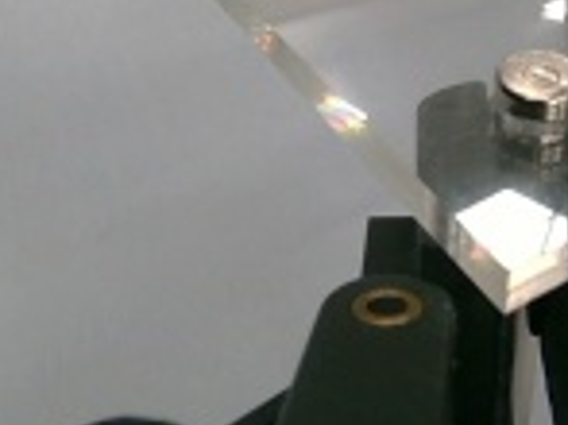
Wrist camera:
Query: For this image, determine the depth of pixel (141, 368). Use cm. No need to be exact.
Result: 13 centimetres, roughly.
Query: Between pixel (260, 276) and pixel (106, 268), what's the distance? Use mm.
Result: Around 24 millimetres.
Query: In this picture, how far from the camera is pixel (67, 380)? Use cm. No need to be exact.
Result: 13 centimetres.
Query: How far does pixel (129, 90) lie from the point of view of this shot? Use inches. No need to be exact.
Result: About 6 inches.
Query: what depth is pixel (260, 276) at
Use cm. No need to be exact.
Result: 14 centimetres, roughly.
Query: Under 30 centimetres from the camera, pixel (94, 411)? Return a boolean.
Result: true
